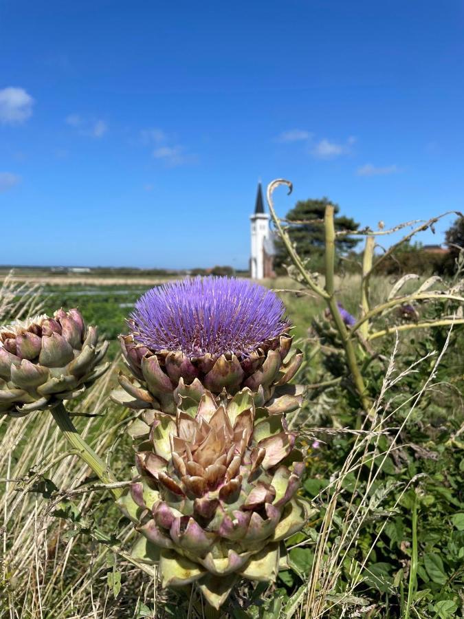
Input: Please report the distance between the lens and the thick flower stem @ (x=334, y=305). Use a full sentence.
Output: In this image, the depth of the thick flower stem @ (x=334, y=305) is roughly 96.3 cm.
